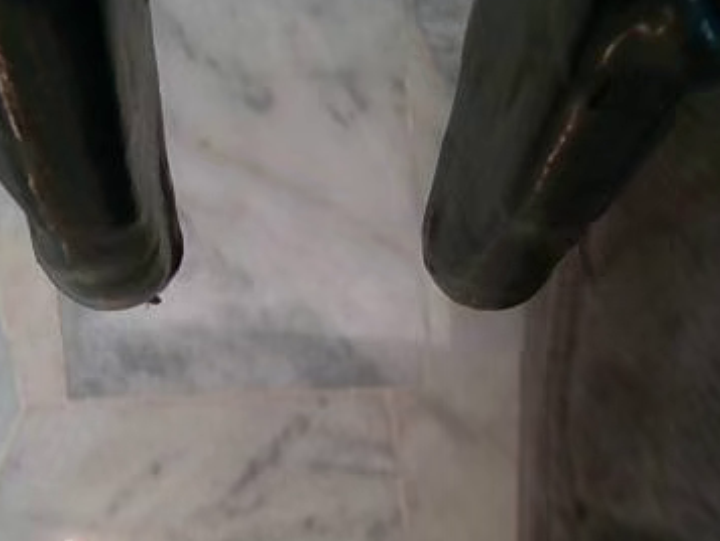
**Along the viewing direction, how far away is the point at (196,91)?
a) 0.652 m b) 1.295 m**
a

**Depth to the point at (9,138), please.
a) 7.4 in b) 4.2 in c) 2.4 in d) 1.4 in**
c

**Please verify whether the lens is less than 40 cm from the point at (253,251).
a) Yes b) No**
b

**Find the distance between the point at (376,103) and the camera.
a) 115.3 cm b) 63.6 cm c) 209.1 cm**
b

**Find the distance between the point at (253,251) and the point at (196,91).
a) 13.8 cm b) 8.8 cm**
a

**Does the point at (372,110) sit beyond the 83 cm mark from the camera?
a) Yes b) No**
b

